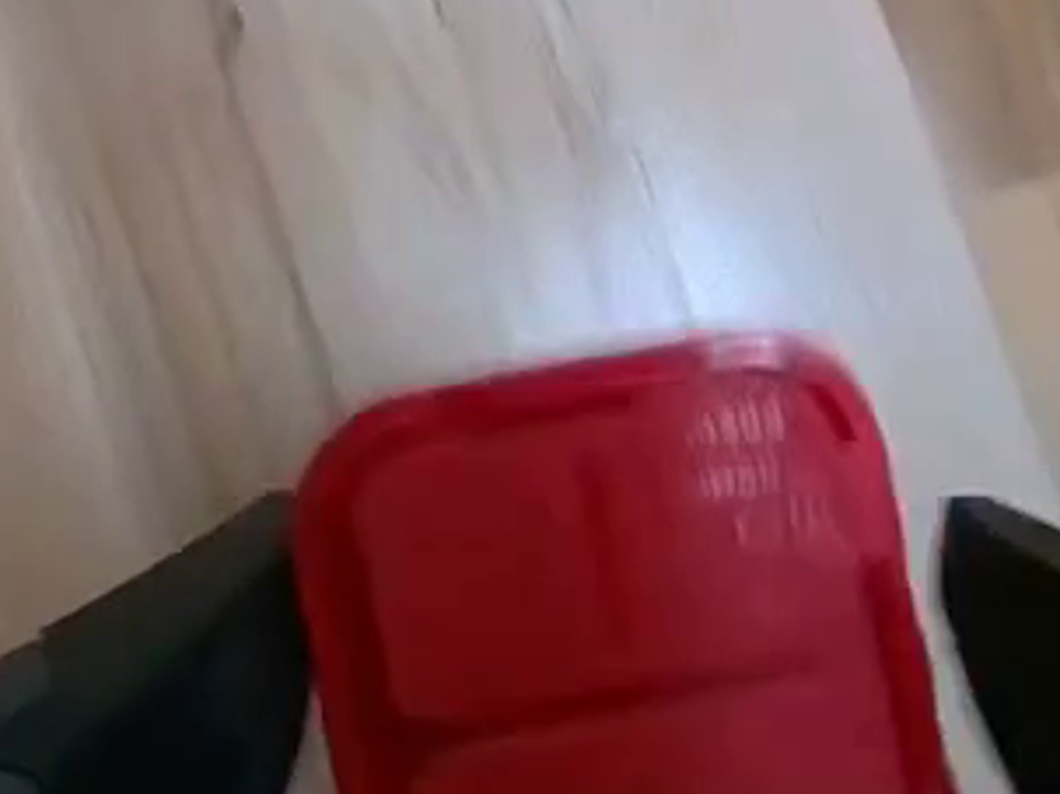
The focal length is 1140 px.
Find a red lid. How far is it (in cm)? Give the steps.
Location: (624, 669)
Endpoints: (334, 750), (918, 639)
Apparent span = sqrt((918 - 334)**2 + (750 - 639)**2) = 594 px
True span ~ 4.8 cm
Depth = focal length * true span / apparent span = 1140 * 4.8 / 594 = 9.2 cm
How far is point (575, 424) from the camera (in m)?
0.087
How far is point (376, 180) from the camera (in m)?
0.178
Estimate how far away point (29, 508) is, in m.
0.170
